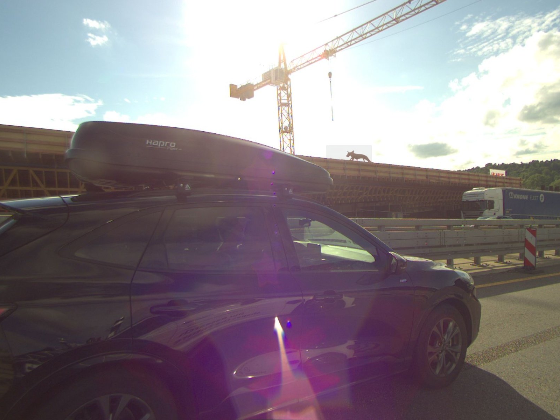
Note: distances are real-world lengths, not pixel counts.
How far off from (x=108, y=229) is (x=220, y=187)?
84 centimetres

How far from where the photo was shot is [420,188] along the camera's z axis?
3713 centimetres

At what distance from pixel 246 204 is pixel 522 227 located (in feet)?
34.0

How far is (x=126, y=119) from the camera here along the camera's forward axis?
2.19m

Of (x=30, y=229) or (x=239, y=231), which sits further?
(x=239, y=231)

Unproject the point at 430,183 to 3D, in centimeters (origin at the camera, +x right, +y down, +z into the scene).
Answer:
(1588, -268, 3668)

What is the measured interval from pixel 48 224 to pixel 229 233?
1011 millimetres

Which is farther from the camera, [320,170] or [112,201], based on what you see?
[320,170]

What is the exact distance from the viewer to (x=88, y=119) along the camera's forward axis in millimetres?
2129

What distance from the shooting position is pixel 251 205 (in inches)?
89.3

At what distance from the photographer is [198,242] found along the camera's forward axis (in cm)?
301

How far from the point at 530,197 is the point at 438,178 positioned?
8.34 meters

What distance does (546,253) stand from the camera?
12.7m

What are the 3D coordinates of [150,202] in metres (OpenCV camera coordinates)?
(-0.76, -0.04, 2.01)

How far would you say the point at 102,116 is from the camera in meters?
2.11

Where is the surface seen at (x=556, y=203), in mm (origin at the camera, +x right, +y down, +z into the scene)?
(28503, -617, 35964)

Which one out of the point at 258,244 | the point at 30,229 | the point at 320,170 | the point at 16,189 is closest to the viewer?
the point at 30,229

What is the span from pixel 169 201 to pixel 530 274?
34.3 feet

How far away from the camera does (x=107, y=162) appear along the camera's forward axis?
2.06 meters

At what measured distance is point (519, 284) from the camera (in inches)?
295

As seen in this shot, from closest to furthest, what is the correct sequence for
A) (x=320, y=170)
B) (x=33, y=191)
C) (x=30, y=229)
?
(x=30, y=229)
(x=33, y=191)
(x=320, y=170)

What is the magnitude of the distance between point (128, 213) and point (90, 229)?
24 centimetres

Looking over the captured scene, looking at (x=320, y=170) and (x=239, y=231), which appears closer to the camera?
(x=239, y=231)
